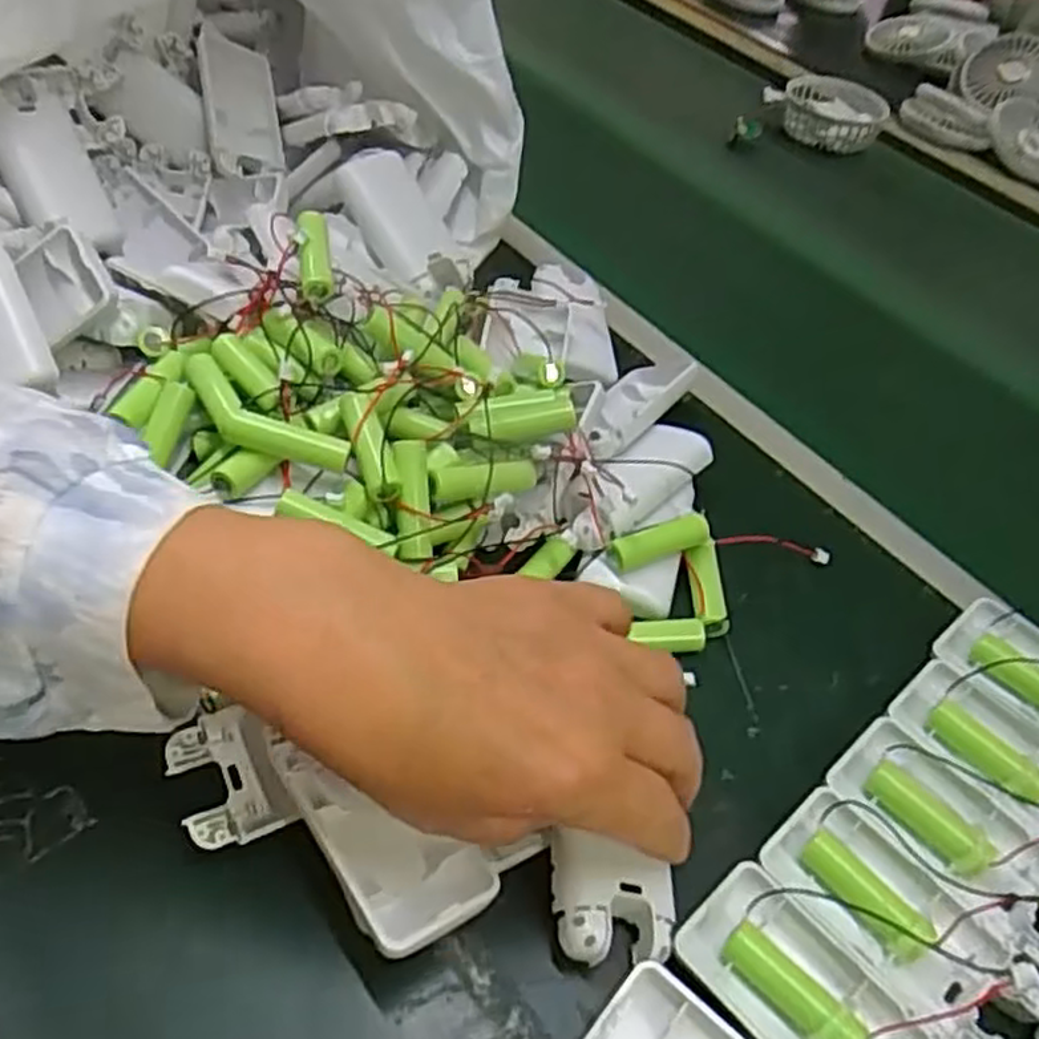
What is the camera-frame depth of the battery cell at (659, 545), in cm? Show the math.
Edges: (610, 558), (708, 523)
Physical size across the line of sight ~ 4.7 cm
Apparent size = sqrt((708 - 610)**2 + (558 - 523)**2) = 104 px
Focal length ~ 890 px
Depth = focal length * physical size / apparent size = 890 * 4.7 / 104 = 40.2 cm
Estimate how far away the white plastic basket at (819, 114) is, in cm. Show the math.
Edges: (763, 91), (884, 126)
Physical size across the line of sight ~ 11.4 cm
Apparent size = sqrt((884 - 763)**2 + (126 - 91)**2) = 126 px
Depth = focal length * physical size / apparent size = 890 * 11.4 / 126 = 80.5 cm
